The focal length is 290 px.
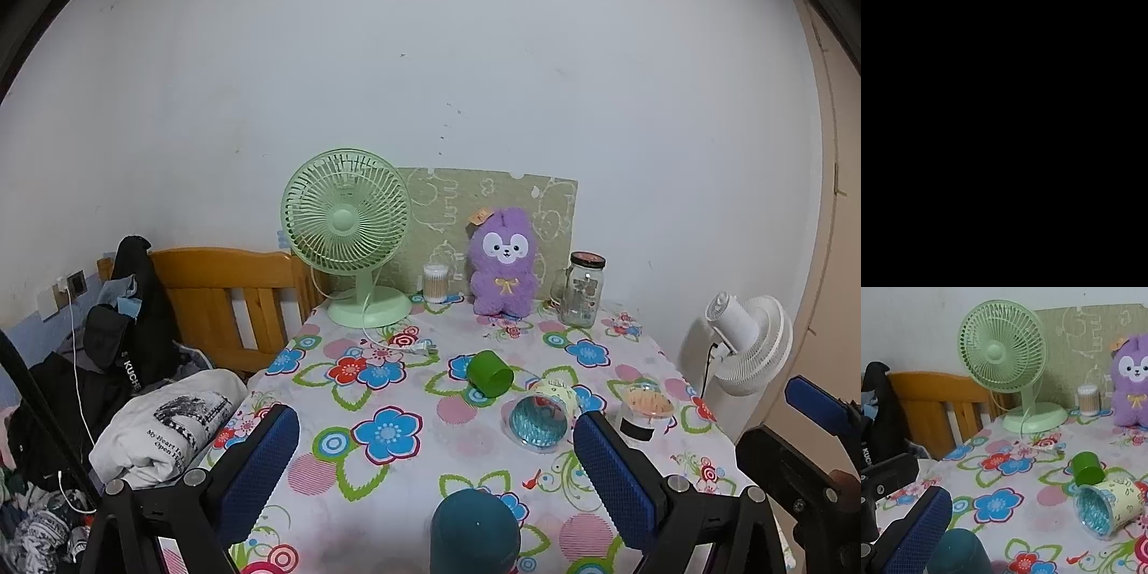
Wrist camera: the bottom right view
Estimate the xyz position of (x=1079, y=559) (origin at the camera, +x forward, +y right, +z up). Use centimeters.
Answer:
(32.5, 8.6, -16.4)

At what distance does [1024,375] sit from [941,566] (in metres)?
0.476

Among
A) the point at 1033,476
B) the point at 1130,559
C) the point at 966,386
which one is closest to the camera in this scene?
the point at 1130,559

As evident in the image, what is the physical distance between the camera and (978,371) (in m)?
0.656

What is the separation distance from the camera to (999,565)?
0.347 meters

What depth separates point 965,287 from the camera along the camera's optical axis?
0.820 m

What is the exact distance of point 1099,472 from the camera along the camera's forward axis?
43.4cm

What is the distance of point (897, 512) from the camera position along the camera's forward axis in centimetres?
49.2

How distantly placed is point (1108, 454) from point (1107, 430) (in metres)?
0.111

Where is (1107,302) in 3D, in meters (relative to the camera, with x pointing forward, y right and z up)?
(0.625, 0.245, 0.317)

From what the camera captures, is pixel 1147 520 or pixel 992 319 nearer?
pixel 1147 520

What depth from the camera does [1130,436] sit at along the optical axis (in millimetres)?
583

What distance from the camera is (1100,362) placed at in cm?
69.9

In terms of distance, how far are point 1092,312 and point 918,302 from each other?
644mm

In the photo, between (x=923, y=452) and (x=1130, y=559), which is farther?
(x=923, y=452)

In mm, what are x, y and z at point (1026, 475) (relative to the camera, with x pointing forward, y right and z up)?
(535, 39, -84)

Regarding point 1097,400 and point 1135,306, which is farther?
point 1097,400

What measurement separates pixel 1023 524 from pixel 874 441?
0.836m

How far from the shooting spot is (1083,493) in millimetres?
373

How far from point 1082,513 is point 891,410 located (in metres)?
0.933

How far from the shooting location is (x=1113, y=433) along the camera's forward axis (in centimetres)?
61.0

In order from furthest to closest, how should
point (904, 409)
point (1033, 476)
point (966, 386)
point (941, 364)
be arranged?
point (904, 409), point (941, 364), point (966, 386), point (1033, 476)
